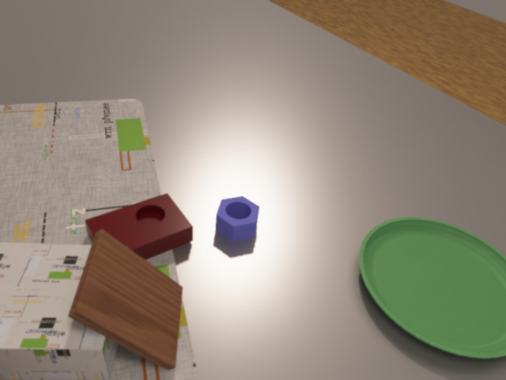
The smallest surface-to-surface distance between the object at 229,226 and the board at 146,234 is 2.6 cm.
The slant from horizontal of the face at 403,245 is 0 deg.
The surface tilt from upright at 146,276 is 41 deg.
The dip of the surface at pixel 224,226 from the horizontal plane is 90 deg.
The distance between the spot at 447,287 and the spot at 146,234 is 26.7 cm.
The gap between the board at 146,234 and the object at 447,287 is 15.0 cm.
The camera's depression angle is 39 deg.
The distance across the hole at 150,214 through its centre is 2.6 cm.
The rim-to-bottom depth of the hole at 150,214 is 0.9 cm.
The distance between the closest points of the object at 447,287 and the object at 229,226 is 9.7 cm.
